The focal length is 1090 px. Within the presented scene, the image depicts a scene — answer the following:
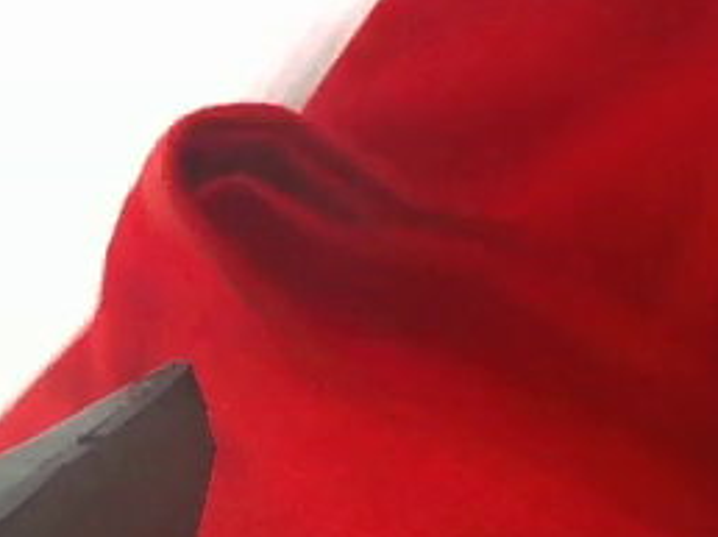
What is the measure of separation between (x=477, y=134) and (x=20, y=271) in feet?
0.321

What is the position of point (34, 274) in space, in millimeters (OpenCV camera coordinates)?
(-61, 1, 220)

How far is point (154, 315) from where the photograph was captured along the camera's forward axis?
0.189 meters

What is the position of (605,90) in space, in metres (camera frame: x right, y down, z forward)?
(0.039, -0.028, 0.169)

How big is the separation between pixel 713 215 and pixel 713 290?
0.012 meters

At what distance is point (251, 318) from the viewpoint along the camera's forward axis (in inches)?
7.24

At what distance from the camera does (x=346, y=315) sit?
0.183 metres

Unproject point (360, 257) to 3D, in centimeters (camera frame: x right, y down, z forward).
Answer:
(0.1, -0.2, 18.0)

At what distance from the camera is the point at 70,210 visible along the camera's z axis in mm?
216

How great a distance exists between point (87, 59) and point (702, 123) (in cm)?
11.3

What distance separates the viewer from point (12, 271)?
221mm

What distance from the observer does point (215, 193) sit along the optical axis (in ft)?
0.594

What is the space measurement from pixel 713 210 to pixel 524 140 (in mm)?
32

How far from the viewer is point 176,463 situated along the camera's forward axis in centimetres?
14.2

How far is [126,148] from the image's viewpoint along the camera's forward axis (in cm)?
21.0

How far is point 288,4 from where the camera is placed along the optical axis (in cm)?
19.7

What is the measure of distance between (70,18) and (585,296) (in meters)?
0.108

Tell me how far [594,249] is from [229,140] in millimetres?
61
